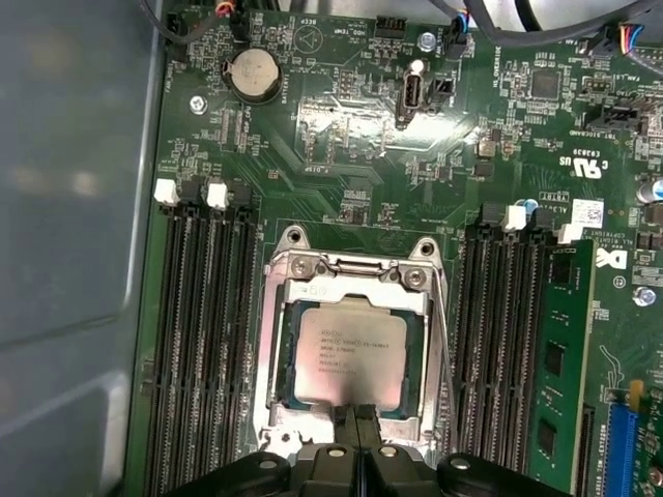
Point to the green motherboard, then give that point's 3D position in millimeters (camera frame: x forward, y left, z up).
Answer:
(343, 155), at (174, -6, 41)

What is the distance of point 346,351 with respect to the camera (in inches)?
6.46

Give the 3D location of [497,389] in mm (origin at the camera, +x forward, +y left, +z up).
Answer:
(168, -69, -56)

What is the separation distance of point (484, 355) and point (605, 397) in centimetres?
5.6

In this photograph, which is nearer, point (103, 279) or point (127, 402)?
point (103, 279)

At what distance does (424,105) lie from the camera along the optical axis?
173 millimetres

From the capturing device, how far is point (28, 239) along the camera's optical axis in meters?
0.11

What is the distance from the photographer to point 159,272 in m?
0.17

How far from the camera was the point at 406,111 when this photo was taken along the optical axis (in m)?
0.17

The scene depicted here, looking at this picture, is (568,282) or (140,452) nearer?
(568,282)

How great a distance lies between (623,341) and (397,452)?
123mm

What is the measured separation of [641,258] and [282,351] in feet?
0.51

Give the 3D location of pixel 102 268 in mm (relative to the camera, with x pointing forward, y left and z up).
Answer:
(148, 83, -6)

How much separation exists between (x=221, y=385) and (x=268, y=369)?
22 mm

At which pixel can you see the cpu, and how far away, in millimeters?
(347, 358), 164 millimeters

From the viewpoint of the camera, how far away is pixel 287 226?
174 mm

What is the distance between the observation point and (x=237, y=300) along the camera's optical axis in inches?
6.73

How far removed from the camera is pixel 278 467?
101 millimetres

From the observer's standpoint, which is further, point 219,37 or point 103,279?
point 219,37
